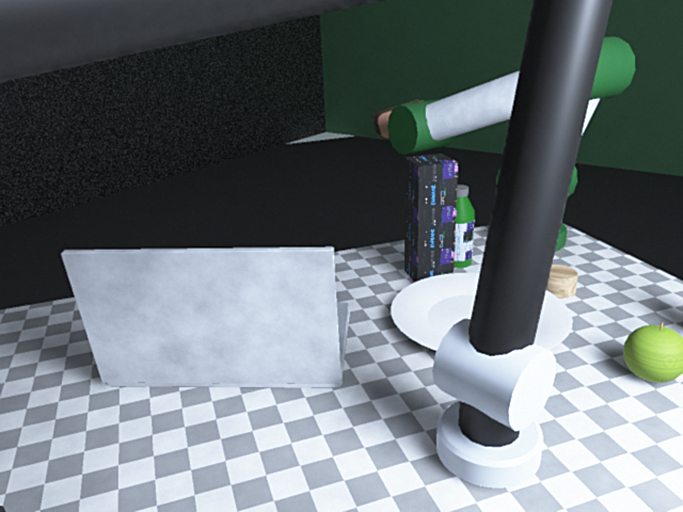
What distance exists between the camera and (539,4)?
491mm

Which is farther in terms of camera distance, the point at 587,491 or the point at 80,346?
the point at 80,346

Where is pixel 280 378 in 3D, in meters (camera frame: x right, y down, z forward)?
(-0.078, 0.156, 0.739)

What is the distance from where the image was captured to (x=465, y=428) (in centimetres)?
59.8

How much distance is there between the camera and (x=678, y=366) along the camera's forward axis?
27.25 inches

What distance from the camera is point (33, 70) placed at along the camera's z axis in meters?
0.224

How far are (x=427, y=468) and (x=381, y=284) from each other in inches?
17.26

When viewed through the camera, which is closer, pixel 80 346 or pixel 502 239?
pixel 502 239

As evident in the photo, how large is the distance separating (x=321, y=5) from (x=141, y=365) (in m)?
0.574

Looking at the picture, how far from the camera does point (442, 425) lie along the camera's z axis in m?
0.620

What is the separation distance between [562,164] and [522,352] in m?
0.176

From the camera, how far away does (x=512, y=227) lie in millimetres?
523

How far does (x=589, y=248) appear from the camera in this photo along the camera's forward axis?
3.667 ft

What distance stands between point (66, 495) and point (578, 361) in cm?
63.6

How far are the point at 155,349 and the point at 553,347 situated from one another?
1.710ft

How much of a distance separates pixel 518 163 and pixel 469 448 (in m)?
0.287

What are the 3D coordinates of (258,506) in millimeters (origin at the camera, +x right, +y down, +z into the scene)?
(-82, 248, 574)

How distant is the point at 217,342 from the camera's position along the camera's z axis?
718 mm

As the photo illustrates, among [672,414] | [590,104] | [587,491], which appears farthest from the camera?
[590,104]

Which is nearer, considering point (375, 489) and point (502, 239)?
point (502, 239)

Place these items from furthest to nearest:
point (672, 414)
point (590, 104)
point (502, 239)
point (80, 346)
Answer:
point (590, 104)
point (80, 346)
point (672, 414)
point (502, 239)

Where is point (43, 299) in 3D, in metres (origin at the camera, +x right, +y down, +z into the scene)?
(-1.326, 0.192, 2.577)

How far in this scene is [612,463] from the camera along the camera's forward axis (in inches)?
23.86
